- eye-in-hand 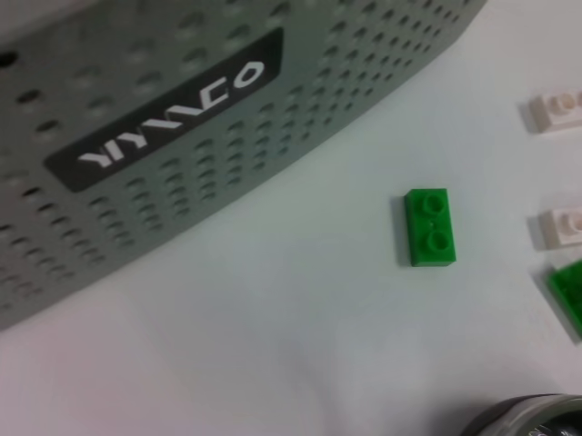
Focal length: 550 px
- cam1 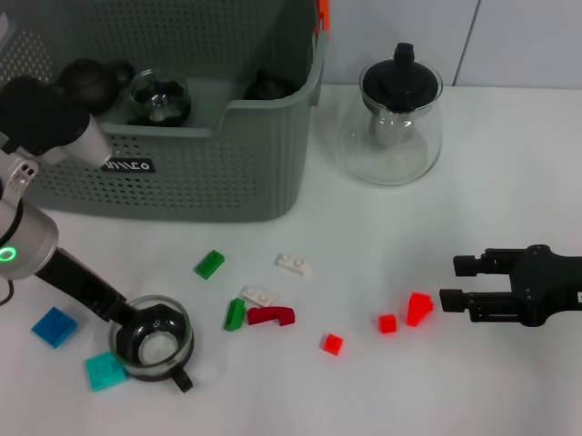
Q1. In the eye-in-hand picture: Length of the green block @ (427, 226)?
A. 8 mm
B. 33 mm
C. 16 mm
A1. B

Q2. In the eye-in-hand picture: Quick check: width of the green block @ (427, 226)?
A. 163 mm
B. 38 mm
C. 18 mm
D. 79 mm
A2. C

